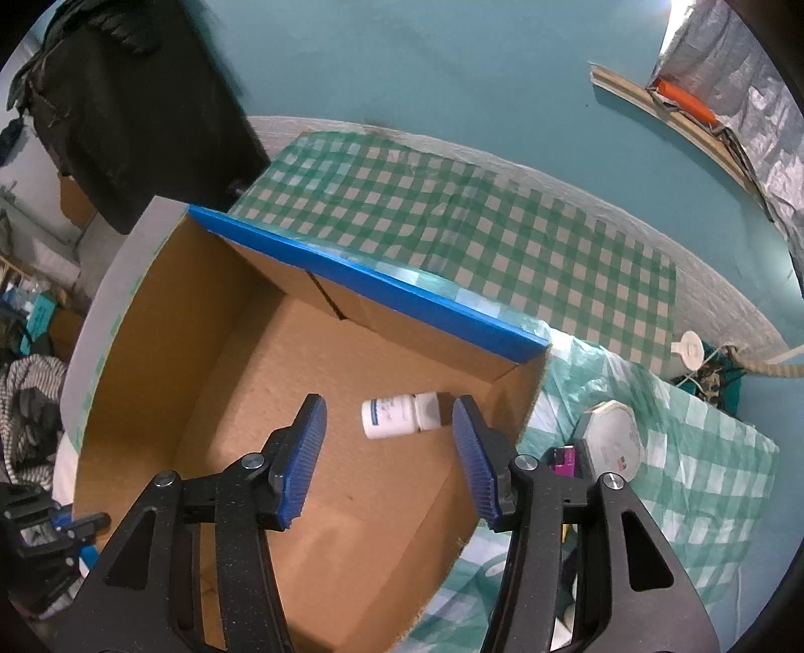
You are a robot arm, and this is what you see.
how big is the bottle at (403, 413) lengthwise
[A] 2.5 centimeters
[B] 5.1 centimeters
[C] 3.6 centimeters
B

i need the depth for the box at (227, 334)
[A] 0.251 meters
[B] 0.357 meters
A

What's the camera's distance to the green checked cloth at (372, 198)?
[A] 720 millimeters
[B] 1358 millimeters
A

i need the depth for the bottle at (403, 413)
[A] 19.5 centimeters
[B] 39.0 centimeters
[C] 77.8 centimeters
A

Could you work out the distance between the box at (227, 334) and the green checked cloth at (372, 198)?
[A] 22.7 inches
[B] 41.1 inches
A

